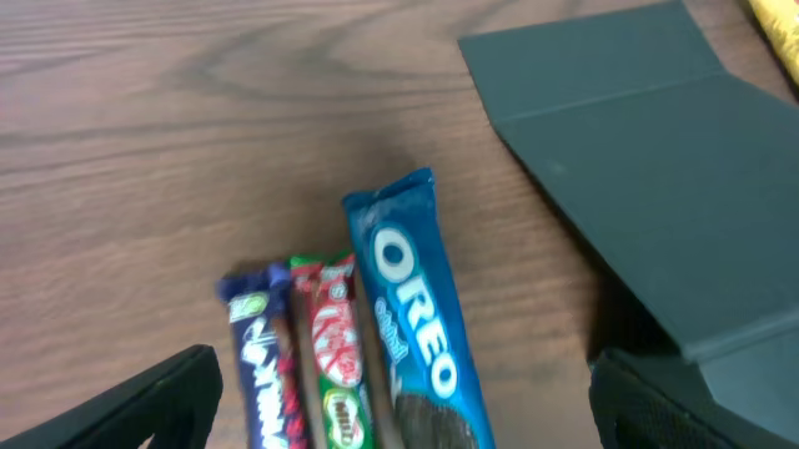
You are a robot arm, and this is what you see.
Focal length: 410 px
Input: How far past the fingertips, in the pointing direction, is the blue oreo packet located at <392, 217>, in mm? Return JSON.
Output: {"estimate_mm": 129}
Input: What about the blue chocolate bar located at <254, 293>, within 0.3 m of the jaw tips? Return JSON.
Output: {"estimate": true}
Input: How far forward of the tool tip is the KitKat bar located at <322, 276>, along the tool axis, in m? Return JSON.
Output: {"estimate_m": 0.118}
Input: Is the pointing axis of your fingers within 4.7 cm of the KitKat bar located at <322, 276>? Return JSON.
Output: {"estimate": false}
